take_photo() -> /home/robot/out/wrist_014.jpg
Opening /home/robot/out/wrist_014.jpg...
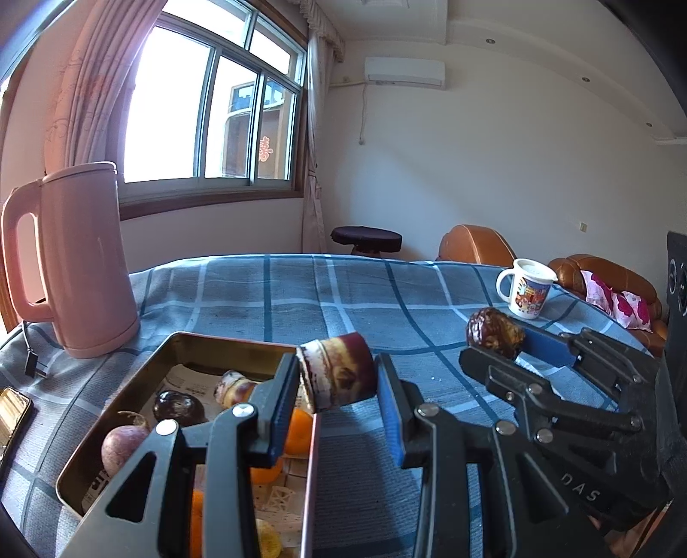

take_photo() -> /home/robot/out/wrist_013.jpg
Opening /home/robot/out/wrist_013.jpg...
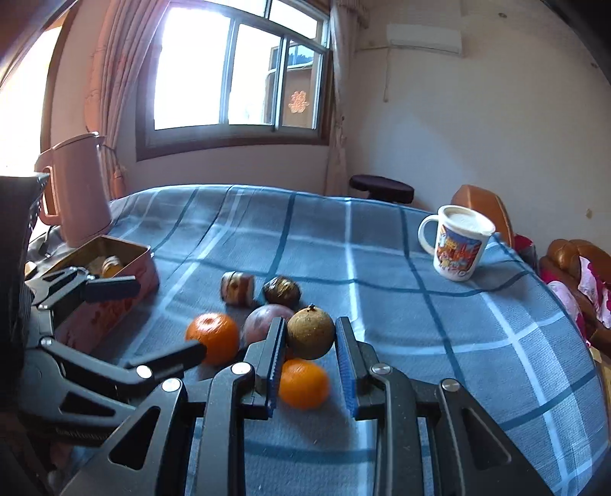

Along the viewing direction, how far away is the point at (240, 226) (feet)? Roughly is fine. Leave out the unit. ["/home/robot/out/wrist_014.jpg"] 5
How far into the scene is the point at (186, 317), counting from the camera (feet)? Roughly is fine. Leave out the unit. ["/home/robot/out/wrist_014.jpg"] 1
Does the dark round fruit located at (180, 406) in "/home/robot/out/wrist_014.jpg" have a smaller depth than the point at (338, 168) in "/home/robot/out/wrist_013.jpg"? yes
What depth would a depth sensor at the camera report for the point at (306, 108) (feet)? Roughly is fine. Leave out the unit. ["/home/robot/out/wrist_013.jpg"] 7
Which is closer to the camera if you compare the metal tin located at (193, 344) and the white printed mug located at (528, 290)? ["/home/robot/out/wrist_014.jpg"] metal tin
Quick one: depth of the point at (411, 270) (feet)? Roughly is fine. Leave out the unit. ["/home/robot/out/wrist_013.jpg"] 1
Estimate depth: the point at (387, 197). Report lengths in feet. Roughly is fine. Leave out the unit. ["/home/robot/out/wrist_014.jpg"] 8
